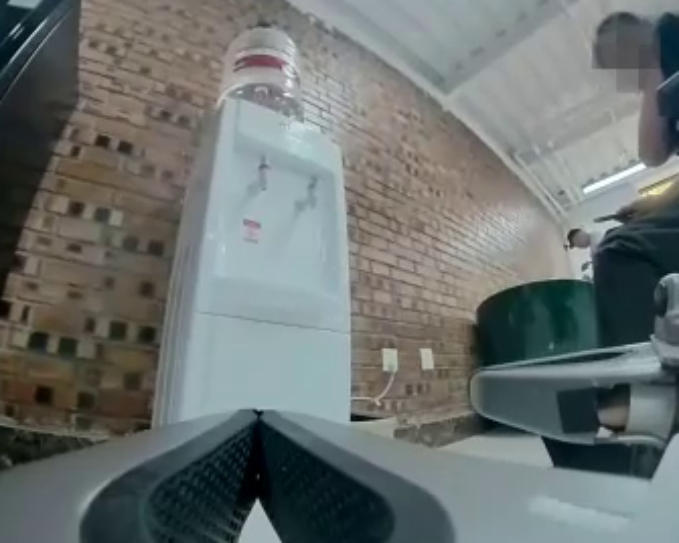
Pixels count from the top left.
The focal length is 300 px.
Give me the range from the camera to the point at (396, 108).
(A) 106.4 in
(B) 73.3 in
B
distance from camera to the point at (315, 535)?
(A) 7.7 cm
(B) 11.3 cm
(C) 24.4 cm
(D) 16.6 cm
A
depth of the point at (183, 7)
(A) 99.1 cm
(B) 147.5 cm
A
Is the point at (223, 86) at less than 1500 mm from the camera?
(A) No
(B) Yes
B
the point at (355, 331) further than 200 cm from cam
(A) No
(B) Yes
A
